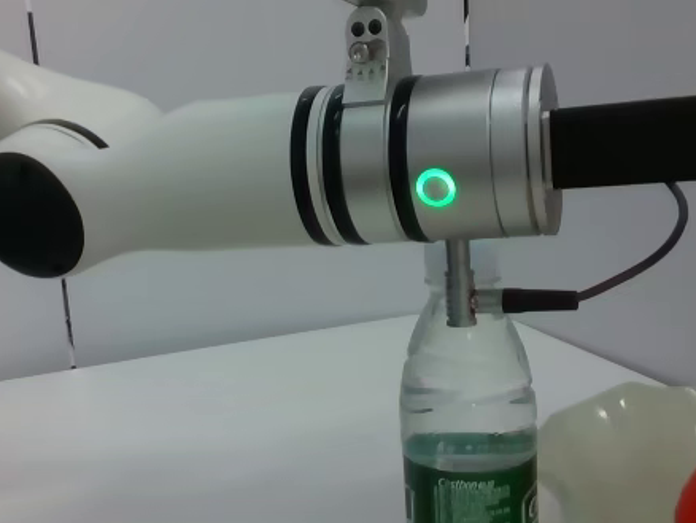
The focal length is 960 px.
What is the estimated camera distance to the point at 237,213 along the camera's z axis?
360 mm

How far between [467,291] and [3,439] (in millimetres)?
441

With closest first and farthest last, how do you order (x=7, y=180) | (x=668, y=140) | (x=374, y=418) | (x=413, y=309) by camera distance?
(x=668, y=140) → (x=7, y=180) → (x=374, y=418) → (x=413, y=309)

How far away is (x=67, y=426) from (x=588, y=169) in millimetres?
505

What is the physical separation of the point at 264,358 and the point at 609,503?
0.401 meters

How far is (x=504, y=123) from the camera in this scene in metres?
0.328

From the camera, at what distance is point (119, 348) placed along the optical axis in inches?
34.90

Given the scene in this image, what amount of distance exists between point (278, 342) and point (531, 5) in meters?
0.380

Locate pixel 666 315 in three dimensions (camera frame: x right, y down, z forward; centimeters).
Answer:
(24.2, 4.1, 73.8)

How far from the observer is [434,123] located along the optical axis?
336 mm

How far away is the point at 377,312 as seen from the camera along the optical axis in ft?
3.174

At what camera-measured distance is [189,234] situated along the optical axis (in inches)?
14.55

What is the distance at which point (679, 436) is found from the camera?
551mm

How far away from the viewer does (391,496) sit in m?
0.576

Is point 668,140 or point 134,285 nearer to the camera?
point 668,140

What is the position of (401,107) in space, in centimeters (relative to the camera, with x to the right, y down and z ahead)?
(1.9, -5.5, 34.3)

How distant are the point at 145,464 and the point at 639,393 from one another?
31.7cm

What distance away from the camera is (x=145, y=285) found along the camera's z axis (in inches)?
34.74

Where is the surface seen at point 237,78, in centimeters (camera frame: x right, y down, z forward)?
(-10.1, -16.7, 87.5)

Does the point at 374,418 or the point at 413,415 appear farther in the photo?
the point at 374,418

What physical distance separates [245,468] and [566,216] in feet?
1.232

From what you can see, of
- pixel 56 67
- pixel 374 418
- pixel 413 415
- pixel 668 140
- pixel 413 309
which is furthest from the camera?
pixel 413 309

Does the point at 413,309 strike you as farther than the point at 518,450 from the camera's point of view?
Yes
